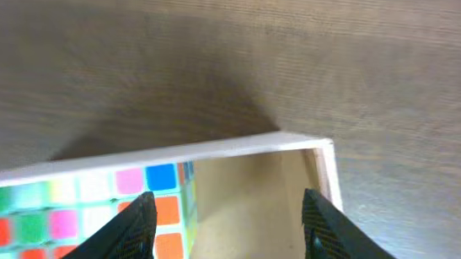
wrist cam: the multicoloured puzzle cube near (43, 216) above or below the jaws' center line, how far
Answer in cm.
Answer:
down 4.6
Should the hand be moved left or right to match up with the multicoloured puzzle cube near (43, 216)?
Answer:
left
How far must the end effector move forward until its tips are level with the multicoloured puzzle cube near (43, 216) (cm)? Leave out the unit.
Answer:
3.8
